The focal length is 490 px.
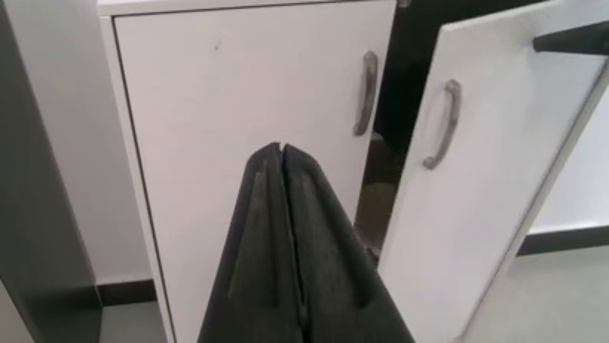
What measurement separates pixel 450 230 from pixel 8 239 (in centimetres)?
52.8

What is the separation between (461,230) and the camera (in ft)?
2.05

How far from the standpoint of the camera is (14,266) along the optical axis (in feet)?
1.72

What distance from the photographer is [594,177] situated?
1036 millimetres

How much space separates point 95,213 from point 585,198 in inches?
38.64

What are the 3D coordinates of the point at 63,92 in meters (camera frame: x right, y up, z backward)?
(-0.338, 0.111, -0.643)

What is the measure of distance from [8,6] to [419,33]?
488mm

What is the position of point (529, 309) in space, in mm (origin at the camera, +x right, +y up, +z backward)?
(442, -275, -1010)

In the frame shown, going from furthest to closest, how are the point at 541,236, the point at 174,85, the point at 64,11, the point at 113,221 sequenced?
1. the point at 541,236
2. the point at 113,221
3. the point at 64,11
4. the point at 174,85

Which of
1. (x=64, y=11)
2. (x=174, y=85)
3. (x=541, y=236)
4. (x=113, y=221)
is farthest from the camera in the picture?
(x=541, y=236)

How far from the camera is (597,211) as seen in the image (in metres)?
1.11

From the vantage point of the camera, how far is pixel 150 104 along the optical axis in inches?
16.19

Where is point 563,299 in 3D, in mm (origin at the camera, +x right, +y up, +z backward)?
(520, -260, -1039)

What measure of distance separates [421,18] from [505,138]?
0.18m

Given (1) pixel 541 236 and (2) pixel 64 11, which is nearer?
(2) pixel 64 11

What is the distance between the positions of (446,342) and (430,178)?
42.9cm

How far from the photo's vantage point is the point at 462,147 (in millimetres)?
520

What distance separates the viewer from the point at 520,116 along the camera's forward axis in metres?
0.53

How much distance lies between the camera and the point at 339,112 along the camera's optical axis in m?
0.47

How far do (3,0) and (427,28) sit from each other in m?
0.50

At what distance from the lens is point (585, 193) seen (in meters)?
1.07

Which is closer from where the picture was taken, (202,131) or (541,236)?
(202,131)

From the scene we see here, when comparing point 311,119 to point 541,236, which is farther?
point 541,236
